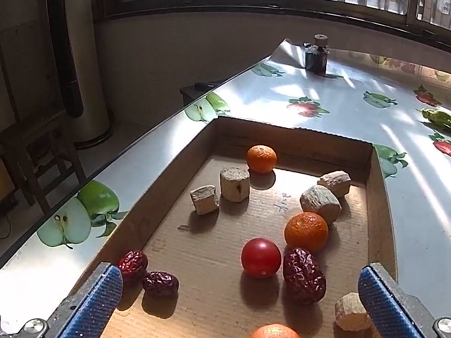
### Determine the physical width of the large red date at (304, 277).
Something like 2.6cm.

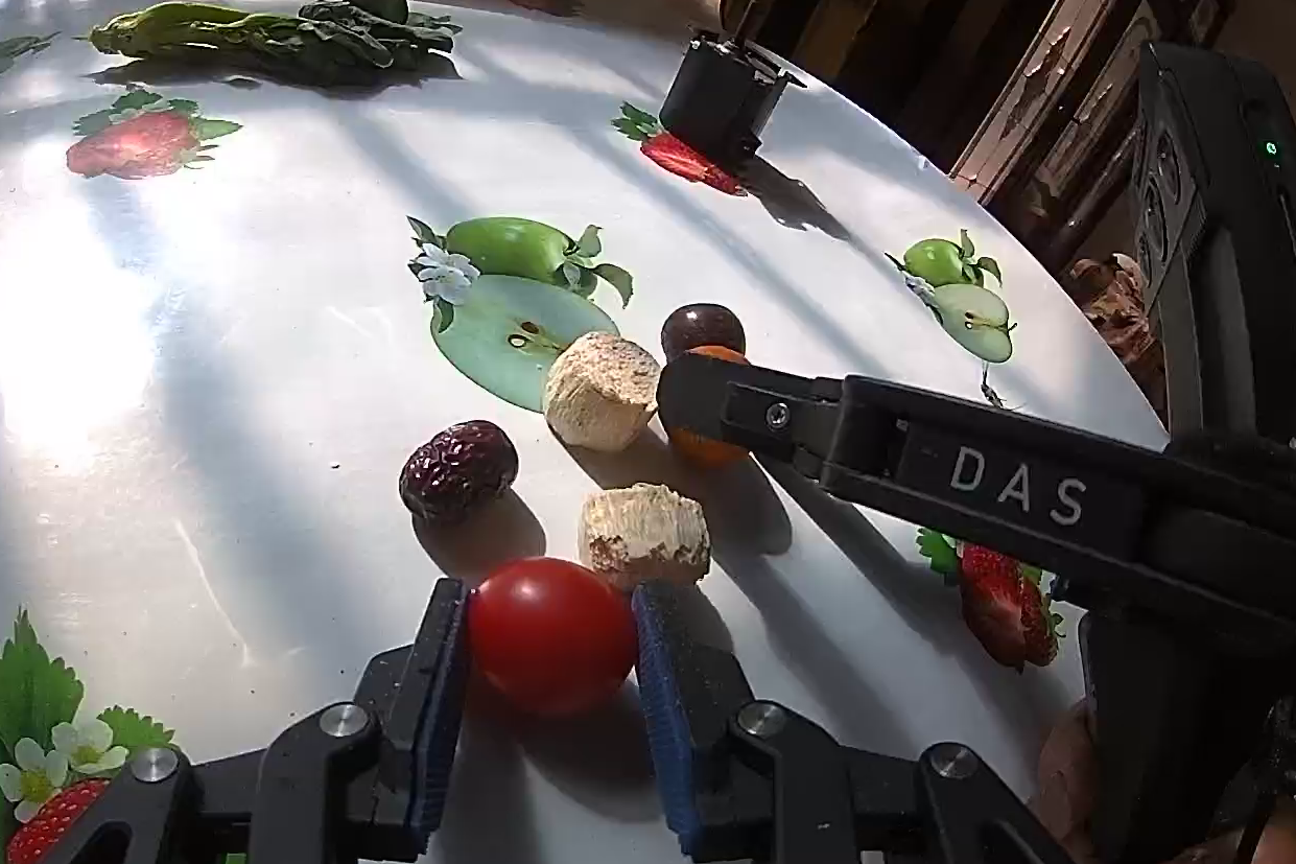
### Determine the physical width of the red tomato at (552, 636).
Something like 3.1cm.

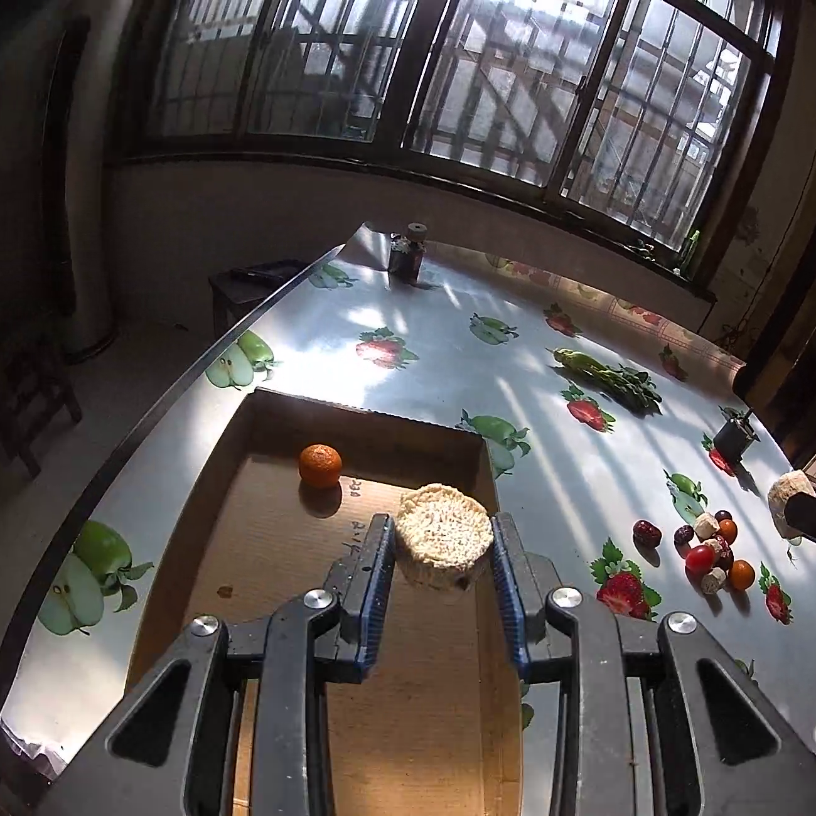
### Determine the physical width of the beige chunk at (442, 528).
Something like 2.8cm.

